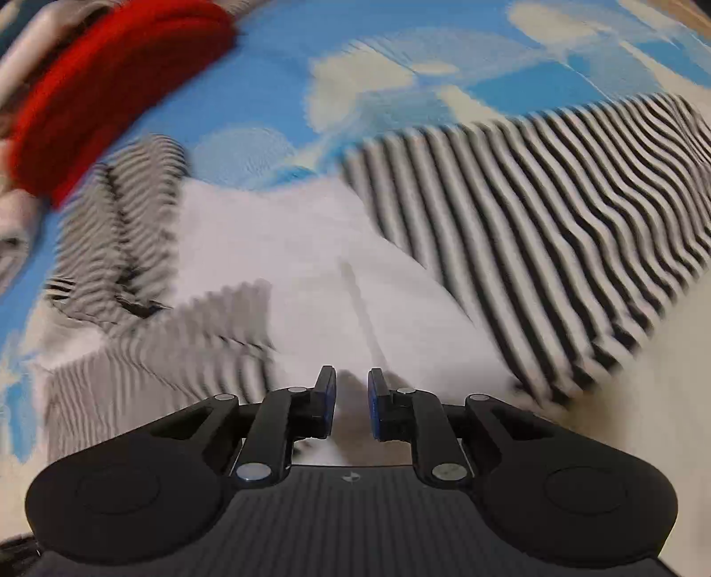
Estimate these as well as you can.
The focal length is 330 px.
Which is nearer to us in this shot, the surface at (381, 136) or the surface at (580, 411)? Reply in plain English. Going with the surface at (580, 411).
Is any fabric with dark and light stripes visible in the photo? Yes, there is.
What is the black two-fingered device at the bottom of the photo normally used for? It is used for grasping and holding objects.
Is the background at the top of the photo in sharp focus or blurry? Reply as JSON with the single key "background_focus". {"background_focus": "blurry"}
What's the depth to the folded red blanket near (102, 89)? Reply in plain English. 40 cm or so.
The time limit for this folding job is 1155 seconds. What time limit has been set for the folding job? 1155 seconds
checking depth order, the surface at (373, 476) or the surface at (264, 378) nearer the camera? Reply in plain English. Going with the surface at (373, 476).
